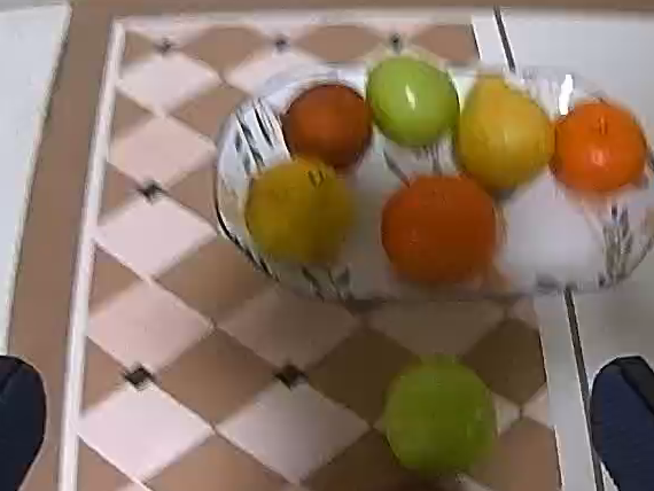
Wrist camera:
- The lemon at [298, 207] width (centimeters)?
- Around 5.8 centimeters
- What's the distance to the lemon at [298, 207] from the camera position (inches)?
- Around 14.4 inches
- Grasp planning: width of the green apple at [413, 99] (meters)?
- Around 0.052 meters
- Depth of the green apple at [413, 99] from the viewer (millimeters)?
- Around 413 millimeters
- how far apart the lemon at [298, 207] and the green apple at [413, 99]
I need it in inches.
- Around 4.0 inches
